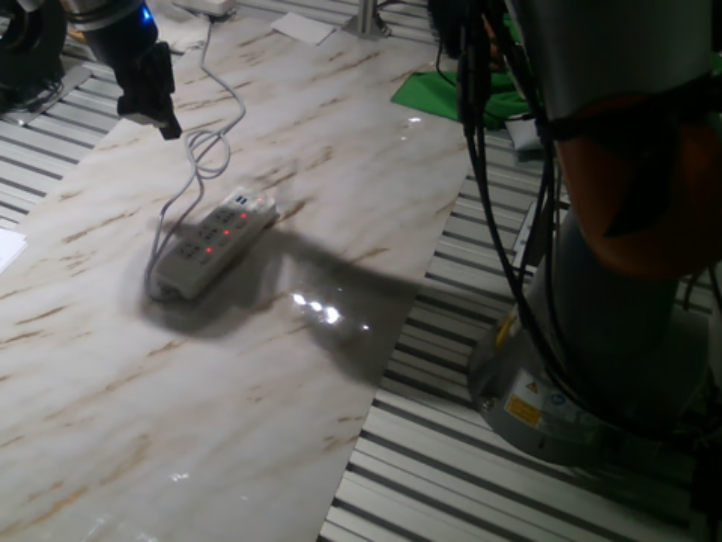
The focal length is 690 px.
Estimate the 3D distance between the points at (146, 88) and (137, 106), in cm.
3.6
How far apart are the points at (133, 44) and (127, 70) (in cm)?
3.0
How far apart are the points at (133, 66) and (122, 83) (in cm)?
2.2
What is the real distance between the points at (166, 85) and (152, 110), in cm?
4.4
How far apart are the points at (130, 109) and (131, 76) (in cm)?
3.5
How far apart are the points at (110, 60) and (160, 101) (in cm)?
7.7
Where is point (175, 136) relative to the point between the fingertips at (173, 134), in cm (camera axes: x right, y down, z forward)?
0.3, 0.4, -1.2
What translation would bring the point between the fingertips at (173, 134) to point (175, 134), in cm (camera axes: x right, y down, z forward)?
0.4, 0.3, -1.4
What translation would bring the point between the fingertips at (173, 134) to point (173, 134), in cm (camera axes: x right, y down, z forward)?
0.2, 0.3, -1.6
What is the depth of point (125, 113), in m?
0.762
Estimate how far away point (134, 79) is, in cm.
74.9
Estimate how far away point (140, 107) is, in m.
0.755
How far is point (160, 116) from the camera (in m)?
0.795
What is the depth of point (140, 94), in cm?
77.7
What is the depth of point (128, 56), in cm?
73.2
